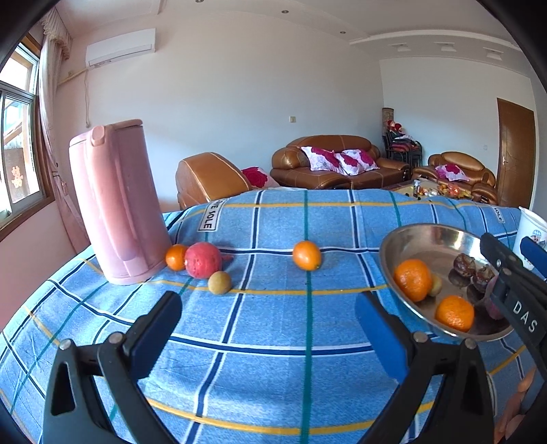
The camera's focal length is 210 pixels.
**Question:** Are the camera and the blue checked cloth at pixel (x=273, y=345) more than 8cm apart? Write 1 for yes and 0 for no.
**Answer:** 1

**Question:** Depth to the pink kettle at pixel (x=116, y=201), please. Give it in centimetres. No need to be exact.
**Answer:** The depth is 17cm.

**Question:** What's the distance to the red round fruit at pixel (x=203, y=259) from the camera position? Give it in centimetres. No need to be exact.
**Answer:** 25cm or so.

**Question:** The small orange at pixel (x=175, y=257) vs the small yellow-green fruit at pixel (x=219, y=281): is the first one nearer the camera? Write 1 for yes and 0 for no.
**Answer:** 0

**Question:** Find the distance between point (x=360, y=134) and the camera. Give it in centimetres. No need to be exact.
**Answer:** Looks like 324cm.

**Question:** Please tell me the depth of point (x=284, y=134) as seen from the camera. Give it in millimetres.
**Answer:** It's 2583mm away.

